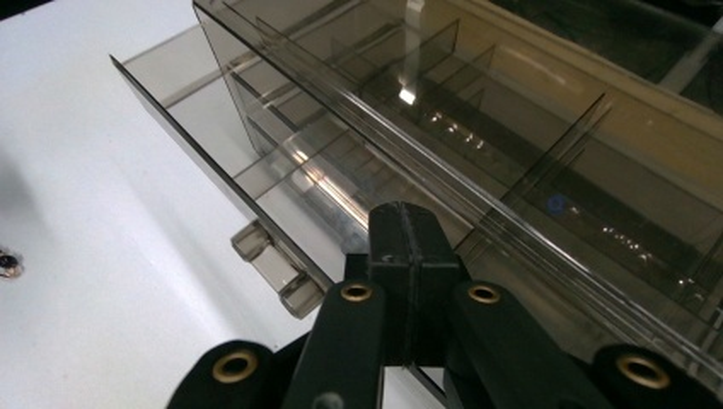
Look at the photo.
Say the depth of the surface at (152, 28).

33.3 cm.

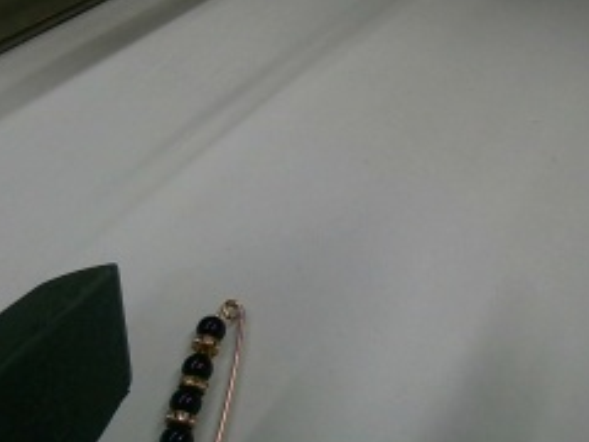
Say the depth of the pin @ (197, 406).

13.0 cm.

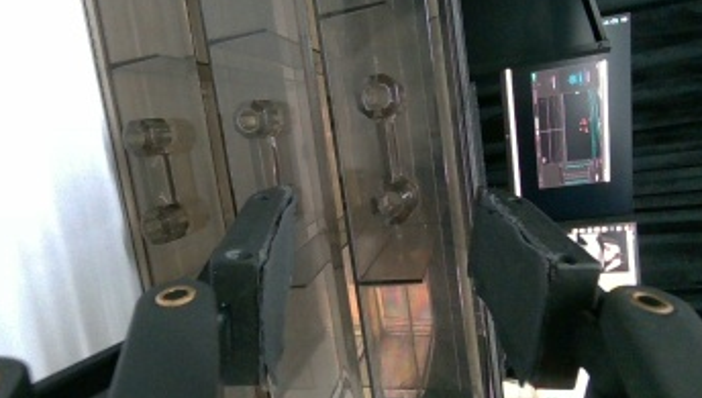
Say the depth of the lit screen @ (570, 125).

139.8 cm.

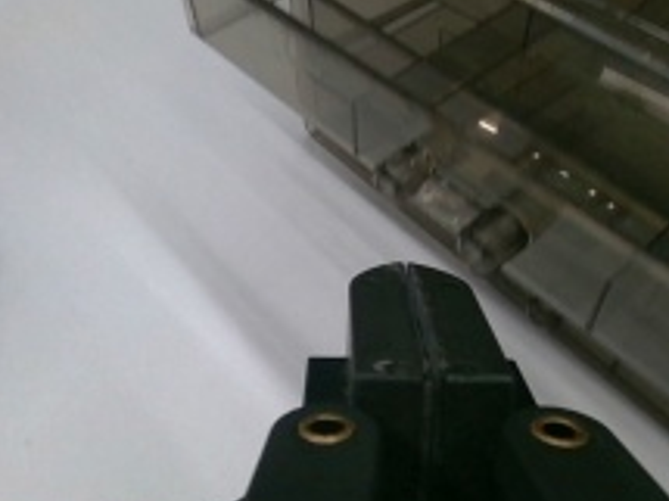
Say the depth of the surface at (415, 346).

8.7 cm.

